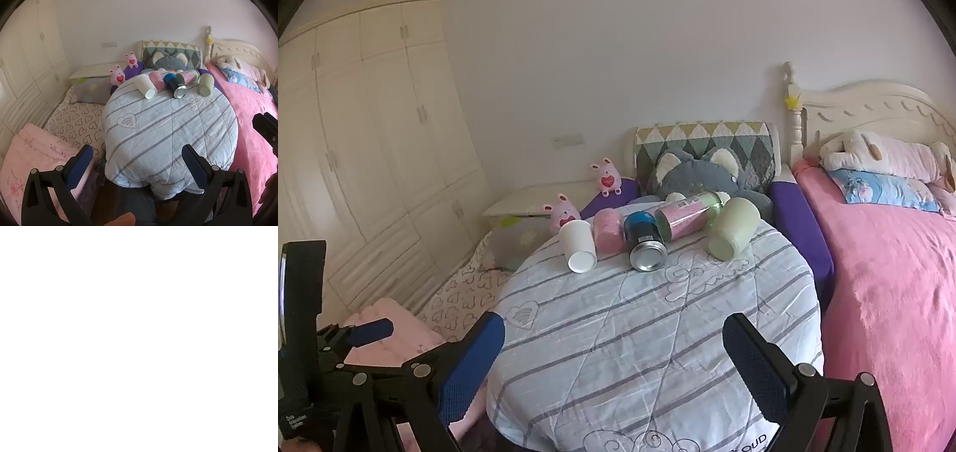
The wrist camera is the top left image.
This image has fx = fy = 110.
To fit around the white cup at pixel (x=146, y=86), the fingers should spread 6 centimeters.
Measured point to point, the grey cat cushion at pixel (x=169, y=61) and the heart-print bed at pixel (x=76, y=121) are 110 centimeters apart.
